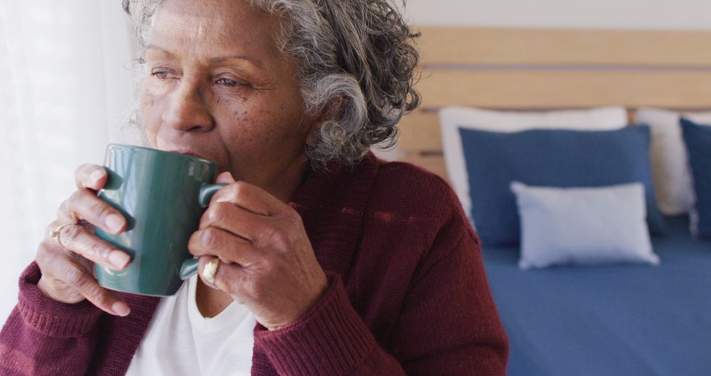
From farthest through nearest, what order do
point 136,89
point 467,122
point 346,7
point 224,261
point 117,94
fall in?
point 467,122
point 117,94
point 136,89
point 346,7
point 224,261

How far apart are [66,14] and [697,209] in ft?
7.79

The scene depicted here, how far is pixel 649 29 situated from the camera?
9.04ft

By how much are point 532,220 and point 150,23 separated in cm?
154

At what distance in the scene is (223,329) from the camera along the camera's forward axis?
0.87m

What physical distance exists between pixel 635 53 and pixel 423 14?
3.34 ft

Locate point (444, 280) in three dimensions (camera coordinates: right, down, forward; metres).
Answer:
(0.13, 0.14, 0.87)

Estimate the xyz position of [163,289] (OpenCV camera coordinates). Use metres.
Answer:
(-0.19, 0.10, 0.60)

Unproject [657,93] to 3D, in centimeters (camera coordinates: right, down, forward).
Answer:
(143, -45, 278)

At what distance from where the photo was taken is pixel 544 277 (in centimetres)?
197

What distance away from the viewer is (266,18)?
0.80 metres

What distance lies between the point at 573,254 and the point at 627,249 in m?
0.19

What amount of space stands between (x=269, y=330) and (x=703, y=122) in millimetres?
2496

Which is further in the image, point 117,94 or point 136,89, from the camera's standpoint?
point 117,94

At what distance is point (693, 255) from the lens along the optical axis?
7.20 ft

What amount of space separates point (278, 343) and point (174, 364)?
32cm

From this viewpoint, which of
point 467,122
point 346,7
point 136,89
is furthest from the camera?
point 467,122

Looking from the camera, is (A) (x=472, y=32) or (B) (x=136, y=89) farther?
(A) (x=472, y=32)

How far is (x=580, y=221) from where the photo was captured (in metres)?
2.05

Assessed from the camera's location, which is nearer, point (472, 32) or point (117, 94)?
point (117, 94)

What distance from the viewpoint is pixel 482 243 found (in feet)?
7.38

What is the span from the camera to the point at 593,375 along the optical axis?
1.40 metres

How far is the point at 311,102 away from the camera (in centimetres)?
88
